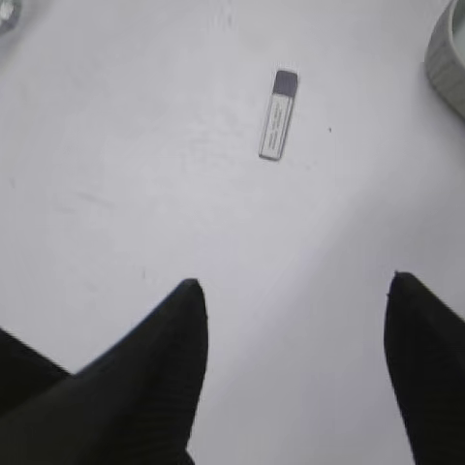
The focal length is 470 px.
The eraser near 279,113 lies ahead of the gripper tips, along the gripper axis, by 23.2 cm.
